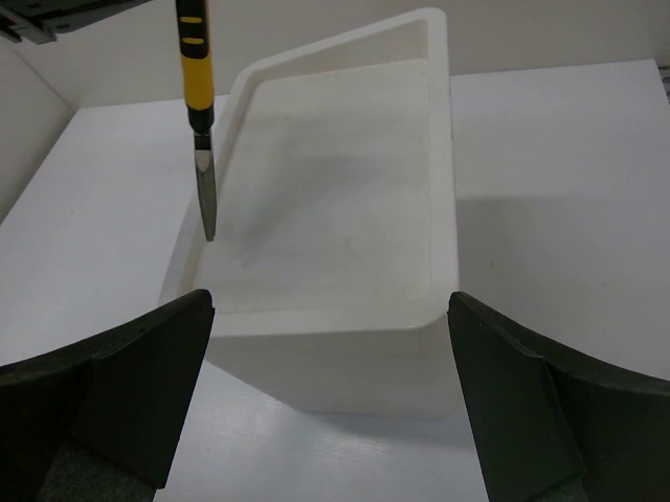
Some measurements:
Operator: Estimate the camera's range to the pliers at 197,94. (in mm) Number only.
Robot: 202
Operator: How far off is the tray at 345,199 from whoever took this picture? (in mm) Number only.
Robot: 288
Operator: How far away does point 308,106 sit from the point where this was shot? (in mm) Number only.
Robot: 350
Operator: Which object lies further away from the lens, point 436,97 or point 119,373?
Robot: point 436,97
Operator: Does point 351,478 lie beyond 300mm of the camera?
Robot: Yes
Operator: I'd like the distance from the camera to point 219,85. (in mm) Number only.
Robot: 779
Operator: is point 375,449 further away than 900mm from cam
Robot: No
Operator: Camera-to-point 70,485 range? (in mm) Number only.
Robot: 79
